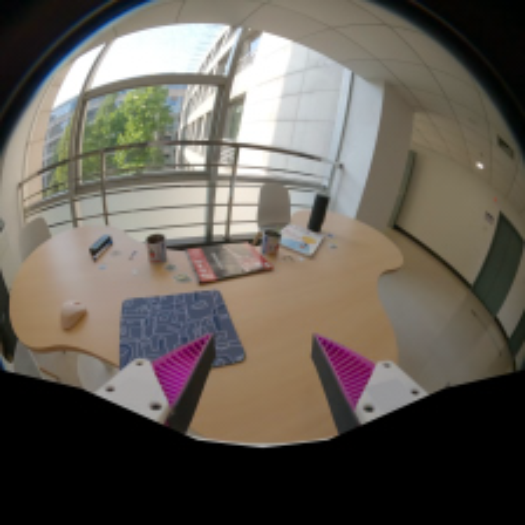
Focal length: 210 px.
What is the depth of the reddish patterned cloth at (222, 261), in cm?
80.2
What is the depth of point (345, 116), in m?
2.020
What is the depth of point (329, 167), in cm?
236.0
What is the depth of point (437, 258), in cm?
364.6
